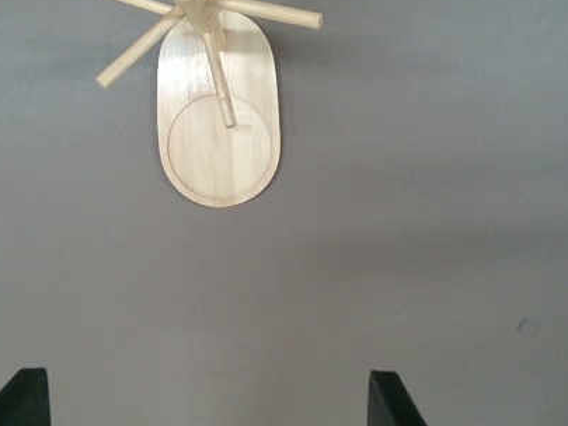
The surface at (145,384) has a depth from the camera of 67.1 cm.
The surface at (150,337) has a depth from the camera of 65.9 cm.
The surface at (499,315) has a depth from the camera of 68.2 cm.
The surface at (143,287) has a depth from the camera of 64.7 cm.
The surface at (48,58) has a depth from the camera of 58.8 cm.
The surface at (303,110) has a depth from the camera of 61.8 cm.
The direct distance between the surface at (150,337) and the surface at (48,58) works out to 34.9 cm.
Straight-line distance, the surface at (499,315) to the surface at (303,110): 34.6 cm.
